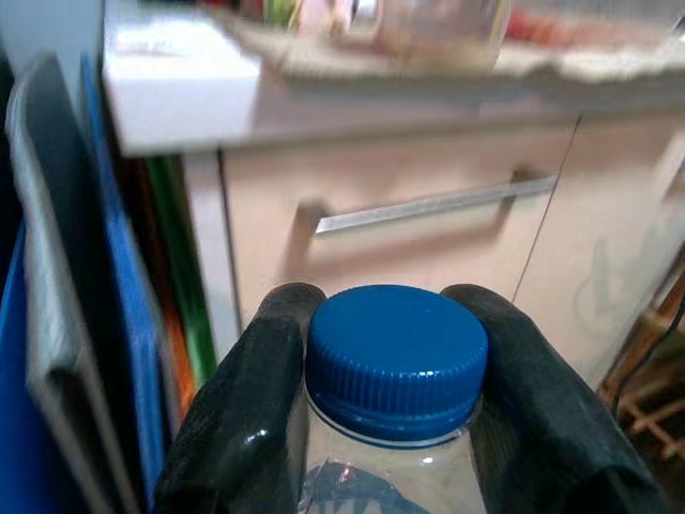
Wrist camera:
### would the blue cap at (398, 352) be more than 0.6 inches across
yes

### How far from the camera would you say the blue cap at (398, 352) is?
approximately 2.6 inches

